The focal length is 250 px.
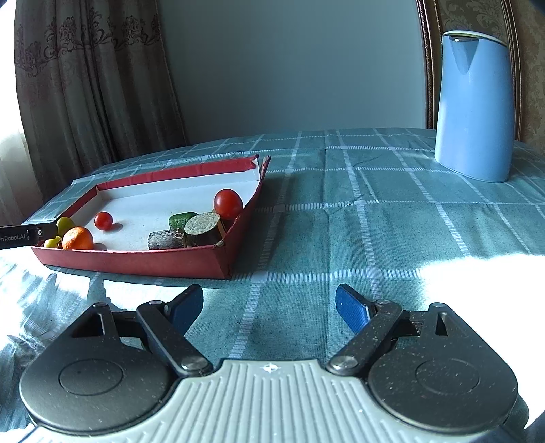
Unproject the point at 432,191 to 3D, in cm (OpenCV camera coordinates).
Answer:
(19.8, -4.4, 26.5)

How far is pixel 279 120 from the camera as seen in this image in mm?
1083

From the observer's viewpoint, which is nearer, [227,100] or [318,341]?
[318,341]

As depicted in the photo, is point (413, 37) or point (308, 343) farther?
point (413, 37)

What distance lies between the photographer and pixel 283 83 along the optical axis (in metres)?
0.976

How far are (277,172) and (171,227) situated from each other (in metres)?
0.187

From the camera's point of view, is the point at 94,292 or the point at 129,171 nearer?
the point at 94,292

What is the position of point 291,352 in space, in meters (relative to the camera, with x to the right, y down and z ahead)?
(0.012, 0.073, 0.136)

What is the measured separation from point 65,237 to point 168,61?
127.1 centimetres

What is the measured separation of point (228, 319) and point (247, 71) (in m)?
1.133

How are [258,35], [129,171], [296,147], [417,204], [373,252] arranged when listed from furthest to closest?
[258,35] > [129,171] > [296,147] > [417,204] > [373,252]

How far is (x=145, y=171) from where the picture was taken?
0.494 metres

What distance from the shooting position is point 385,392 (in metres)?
0.043

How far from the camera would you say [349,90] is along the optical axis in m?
0.883

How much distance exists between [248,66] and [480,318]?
118.9cm

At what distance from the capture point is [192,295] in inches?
4.46

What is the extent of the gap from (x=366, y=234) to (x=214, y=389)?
0.197 meters

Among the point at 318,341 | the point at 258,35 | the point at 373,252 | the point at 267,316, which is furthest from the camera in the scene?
the point at 258,35

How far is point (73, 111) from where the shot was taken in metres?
0.685

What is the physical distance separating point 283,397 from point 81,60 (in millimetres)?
1186

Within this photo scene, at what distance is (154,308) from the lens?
8.4 centimetres

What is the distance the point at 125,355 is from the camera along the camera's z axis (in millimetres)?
54

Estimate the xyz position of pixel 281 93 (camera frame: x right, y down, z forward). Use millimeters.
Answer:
(49, -583, 1005)
